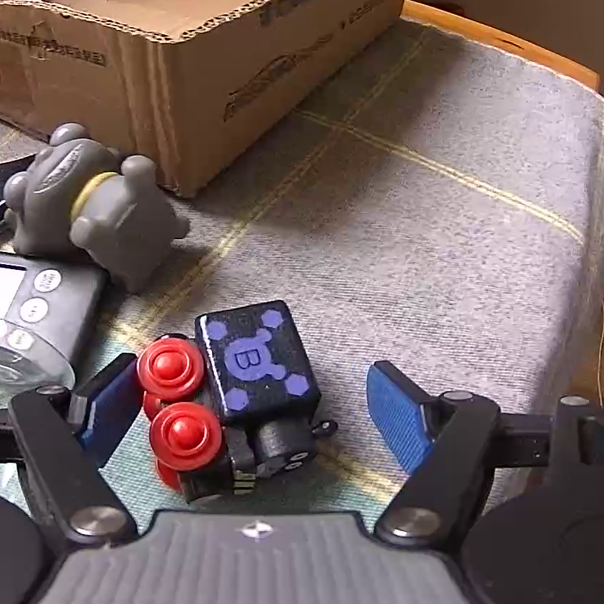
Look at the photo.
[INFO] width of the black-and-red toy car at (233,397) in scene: 46 mm
